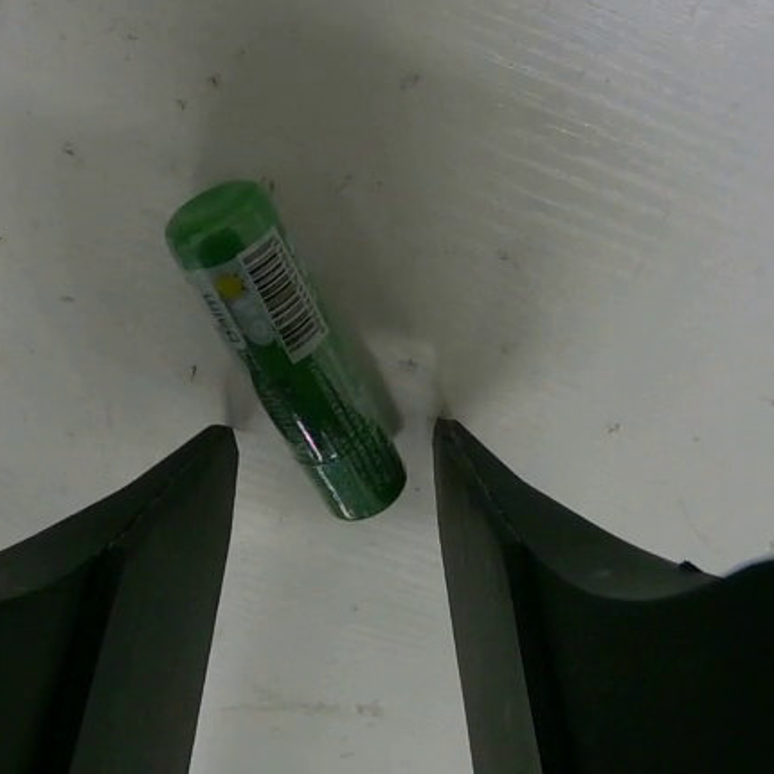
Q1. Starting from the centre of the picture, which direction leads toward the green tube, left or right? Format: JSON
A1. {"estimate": "left"}

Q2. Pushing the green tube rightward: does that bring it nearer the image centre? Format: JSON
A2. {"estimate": "yes"}

